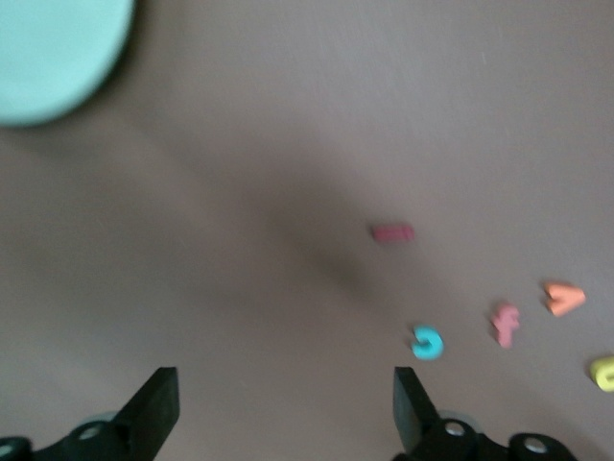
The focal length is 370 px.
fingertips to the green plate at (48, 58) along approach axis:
9.5 cm.
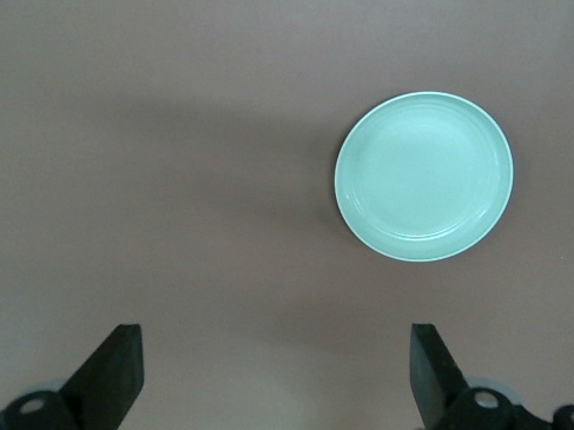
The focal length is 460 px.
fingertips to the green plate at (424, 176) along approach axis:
36.5 cm.
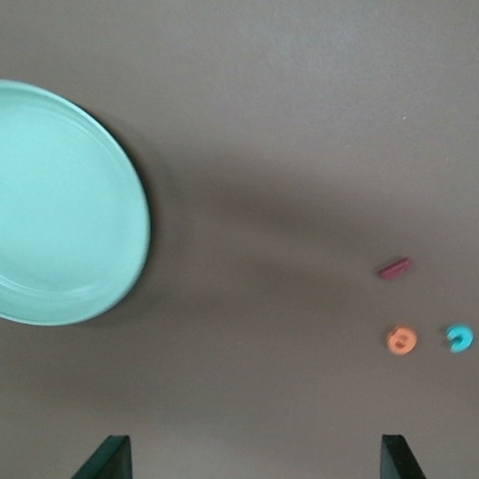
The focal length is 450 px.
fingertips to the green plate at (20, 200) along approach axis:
22.3 cm.
